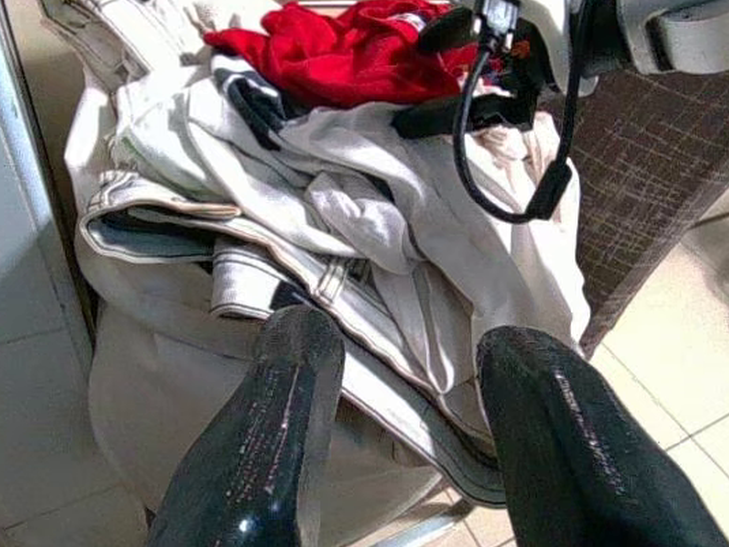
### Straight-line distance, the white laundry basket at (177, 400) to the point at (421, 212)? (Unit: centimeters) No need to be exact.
around 19 centimetres

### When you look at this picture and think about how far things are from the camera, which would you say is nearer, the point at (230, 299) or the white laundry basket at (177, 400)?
the point at (230, 299)

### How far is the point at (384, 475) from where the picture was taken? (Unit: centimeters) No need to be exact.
around 38 centimetres

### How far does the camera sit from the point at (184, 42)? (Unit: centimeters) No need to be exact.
around 42 centimetres

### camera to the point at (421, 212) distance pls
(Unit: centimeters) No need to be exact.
around 32 centimetres

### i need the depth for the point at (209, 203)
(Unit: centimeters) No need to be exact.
around 31 centimetres

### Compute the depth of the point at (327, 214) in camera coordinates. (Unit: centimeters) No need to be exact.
around 33 centimetres

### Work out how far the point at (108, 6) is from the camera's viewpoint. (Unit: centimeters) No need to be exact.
around 39 centimetres

